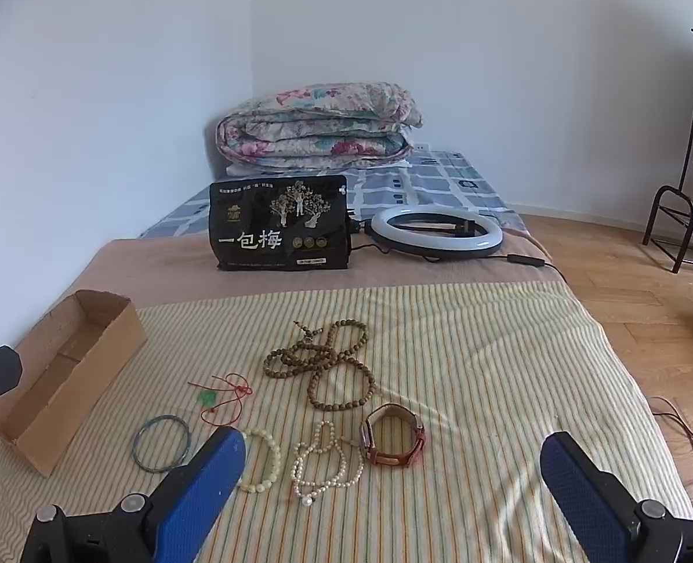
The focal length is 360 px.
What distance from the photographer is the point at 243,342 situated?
1.399ft

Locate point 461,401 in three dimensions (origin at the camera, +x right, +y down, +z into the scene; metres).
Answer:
(0.113, 0.119, 0.328)

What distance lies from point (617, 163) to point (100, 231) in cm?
226.2

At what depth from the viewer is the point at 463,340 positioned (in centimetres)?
40.4

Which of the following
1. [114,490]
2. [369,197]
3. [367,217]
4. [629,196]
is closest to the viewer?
[114,490]

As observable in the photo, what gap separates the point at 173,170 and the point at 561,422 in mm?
1199

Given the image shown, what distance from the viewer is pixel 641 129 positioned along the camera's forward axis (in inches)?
52.32

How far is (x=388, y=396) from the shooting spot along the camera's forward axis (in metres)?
0.340

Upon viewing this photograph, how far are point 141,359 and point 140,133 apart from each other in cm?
75.4

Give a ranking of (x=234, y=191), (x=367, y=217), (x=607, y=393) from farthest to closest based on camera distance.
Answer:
1. (x=367, y=217)
2. (x=234, y=191)
3. (x=607, y=393)

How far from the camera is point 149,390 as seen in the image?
14.23 inches

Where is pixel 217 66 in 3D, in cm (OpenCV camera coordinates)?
(-54.3, -88.2, 119.9)

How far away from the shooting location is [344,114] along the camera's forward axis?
3.783ft

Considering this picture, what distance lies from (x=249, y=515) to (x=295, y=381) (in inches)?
6.08

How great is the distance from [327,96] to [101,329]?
1.025 meters

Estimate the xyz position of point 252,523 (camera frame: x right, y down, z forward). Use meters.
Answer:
(-0.082, 0.188, 0.231)

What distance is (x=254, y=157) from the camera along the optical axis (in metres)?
1.245

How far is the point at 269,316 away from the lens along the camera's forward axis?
0.471 m

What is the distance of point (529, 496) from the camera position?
0.737 ft

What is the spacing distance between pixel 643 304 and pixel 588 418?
3.628 ft

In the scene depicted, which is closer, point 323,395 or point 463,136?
point 323,395

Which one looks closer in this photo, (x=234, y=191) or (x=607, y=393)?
(x=607, y=393)
